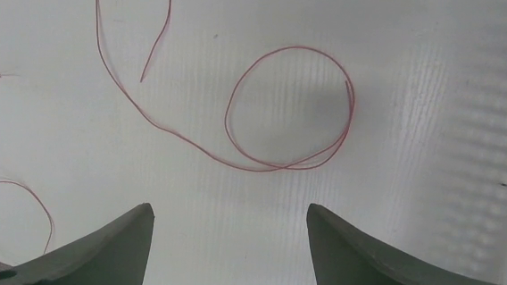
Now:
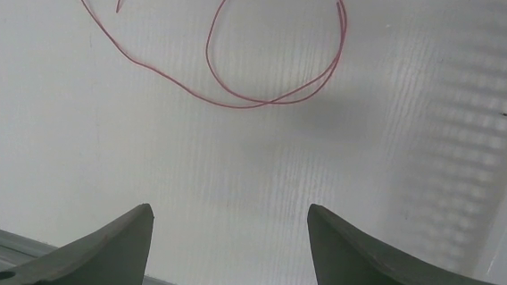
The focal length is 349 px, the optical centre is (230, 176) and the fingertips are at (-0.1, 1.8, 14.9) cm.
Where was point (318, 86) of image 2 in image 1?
[329, 154]
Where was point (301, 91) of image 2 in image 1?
[313, 158]
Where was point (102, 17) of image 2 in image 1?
[127, 86]
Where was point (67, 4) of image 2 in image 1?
[95, 74]
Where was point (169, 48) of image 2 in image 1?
[189, 116]
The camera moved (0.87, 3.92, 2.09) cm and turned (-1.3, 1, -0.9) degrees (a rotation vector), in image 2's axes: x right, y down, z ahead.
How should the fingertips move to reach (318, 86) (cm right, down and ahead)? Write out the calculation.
In image 1: (329, 154)
Lens distortion: small
With the camera's turn undone = (329, 154) rotated by (1.3, -1, 0.9) degrees = (323, 148)
Shift in y = 148 - 86 = 62 px
Pixels from centre = 148 - 176 = -28 px
Depth = (focal length * move down - pixels from centre * move ahead) / shift = (349 * 3.92 - (-28) * 2.09) / 62 = (1368.08 - (-58.52)) / 62 = 1426.6 / 62 = 23.0 cm
Right of the camera = (x - centre x) * depth / focal length = (318 - 230) * 23.0 / 349 = 5.8 cm
Down from the camera = (y - centre y) * depth / focal length = (86 - 176) * 23.0 / 349 = -5.9 cm
Offset = (right, down, depth) - fingertips = (5.8, -5.9, 23.0) - (-0.1, 1.8, 14.9) = (5.9, -7.7, 8.1) cm
Between the fingers? no
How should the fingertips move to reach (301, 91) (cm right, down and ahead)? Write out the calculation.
In image 1: (313, 158)
Lens distortion: small
With the camera's turn undone = (313, 158) rotated by (1.3, -1, 0.9) degrees = (307, 151)
Shift in y = 151 - 91 = 60 px
Pixels from centre = 151 - 176 = -25 px
Depth = (focal length * move down - pixels from centre * move ahead) / shift = (349 * 3.92 - (-25) * 2.09) / 60 = (1368.08 - (-52.25)) / 60 = 1420.33 / 60 = 23.7 cm
Right of the camera = (x - centre x) * depth / focal length = (301 - 230) * 23.7 / 349 = 4.8 cm
Down from the camera = (y - centre y) * depth / focal length = (91 - 176) * 23.7 / 349 = -5.8 cm
Offset = (right, down, depth) - fingertips = (4.8, -5.8, 23.7) - (-0.1, 1.8, 14.9) = (4.9, -7.6, 8.8) cm
Between the fingers? no
